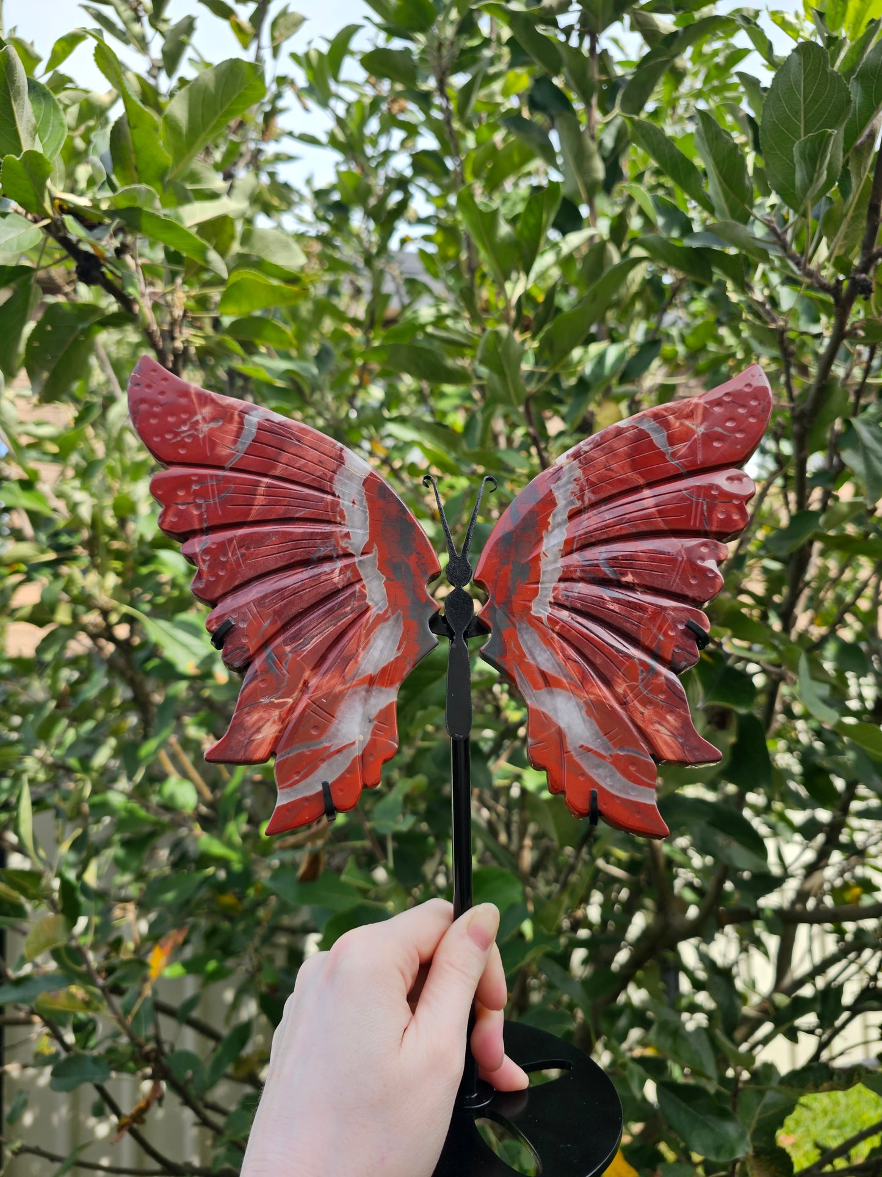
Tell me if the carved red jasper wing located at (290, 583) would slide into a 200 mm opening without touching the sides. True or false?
True
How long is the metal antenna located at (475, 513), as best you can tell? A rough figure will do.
35 mm
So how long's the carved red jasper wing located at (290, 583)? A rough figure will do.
188 mm
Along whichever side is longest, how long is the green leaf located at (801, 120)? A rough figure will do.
73 mm
